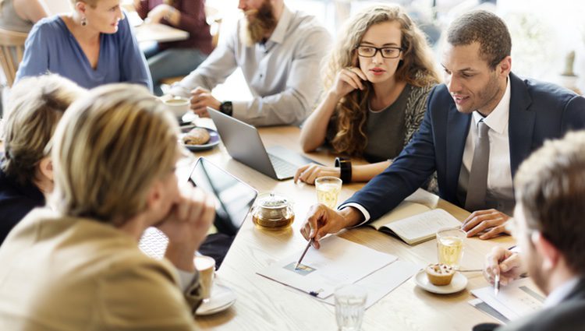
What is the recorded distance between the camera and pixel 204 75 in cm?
327

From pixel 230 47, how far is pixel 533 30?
7.83ft

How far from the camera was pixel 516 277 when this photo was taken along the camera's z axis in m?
1.50

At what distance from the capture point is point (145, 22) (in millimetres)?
4453

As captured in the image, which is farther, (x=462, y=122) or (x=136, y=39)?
(x=136, y=39)

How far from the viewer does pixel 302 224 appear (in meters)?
1.77

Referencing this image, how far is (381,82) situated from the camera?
8.28ft

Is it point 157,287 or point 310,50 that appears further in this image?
point 310,50

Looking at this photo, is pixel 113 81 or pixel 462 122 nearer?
pixel 462 122

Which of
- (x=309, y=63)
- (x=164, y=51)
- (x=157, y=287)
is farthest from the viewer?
(x=164, y=51)

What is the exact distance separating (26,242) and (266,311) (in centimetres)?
59

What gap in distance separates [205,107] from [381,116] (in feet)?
2.66

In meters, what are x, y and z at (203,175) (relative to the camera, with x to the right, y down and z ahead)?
(-0.27, 0.03, 1.84)

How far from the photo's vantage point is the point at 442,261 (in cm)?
158

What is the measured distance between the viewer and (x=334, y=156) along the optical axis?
2.52m

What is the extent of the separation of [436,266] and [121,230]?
0.81 m

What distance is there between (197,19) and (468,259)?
3127mm

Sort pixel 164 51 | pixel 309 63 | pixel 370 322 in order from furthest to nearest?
pixel 164 51
pixel 309 63
pixel 370 322

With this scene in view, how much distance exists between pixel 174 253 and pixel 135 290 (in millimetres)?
389

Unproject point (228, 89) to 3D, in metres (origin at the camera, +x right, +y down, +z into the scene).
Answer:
(-0.59, -0.69, 5.56)

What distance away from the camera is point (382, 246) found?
172 cm

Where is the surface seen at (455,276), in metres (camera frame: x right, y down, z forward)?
(0.41, 0.27, 1.51)

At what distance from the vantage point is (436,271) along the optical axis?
146 centimetres
